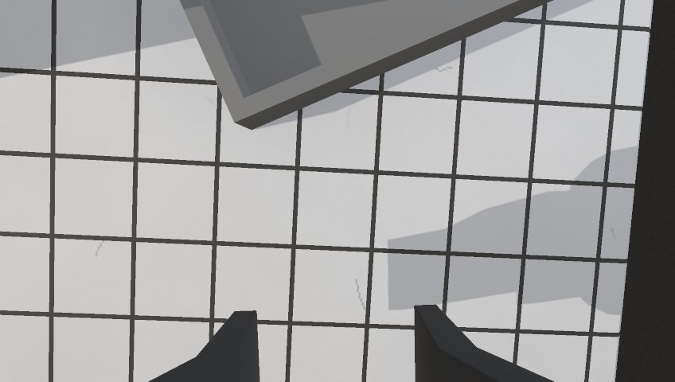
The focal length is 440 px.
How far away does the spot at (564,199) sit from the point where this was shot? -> The depth is 15.5cm.
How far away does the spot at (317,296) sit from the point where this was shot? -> The depth is 15.4cm.
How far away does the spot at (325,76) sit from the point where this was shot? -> The depth is 11.7cm.
